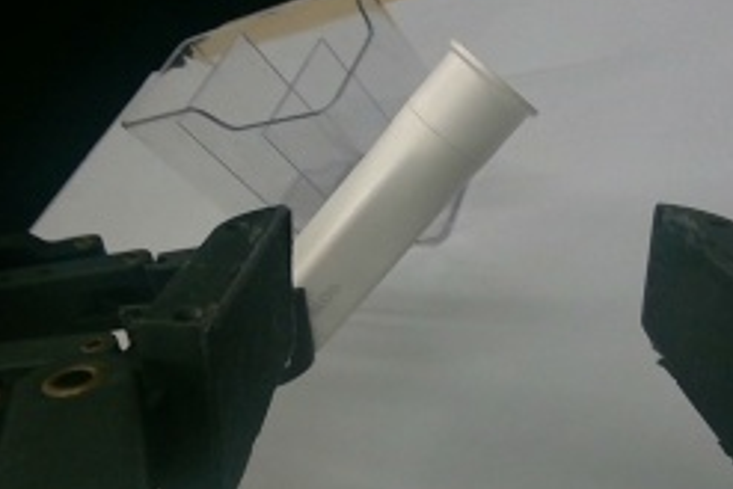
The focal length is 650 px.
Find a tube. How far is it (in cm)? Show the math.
Position in the image: (402, 188)
Edge pixels: (308, 300), (494, 77)
Size in the image = √((494 − 308)² + (300 − 77)²) = 290 px
Physical size ≈ 6.8 cm
Depth = focal length × physical size / size in the image = 650 × 6.8 / 290 = 15.2 cm
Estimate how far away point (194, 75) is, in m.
0.323
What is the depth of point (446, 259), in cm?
28.1
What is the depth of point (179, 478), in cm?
7.0
